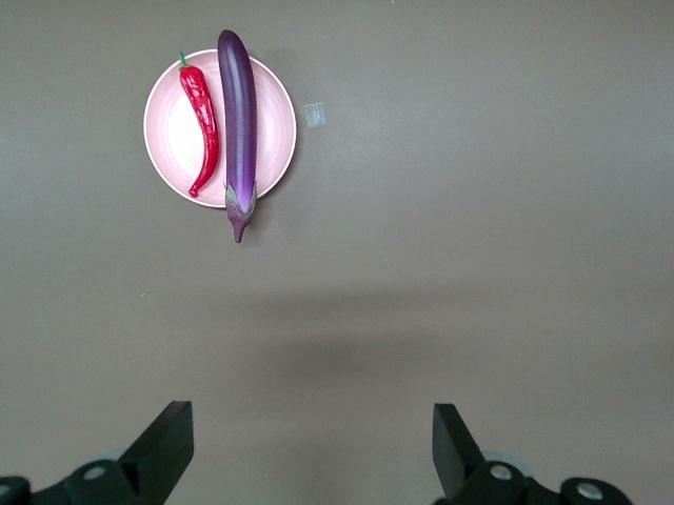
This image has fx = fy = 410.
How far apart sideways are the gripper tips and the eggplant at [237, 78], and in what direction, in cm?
left 11.1 cm
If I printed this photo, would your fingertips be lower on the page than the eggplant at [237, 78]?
yes
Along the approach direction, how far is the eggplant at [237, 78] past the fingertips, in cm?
approx. 33.4 cm
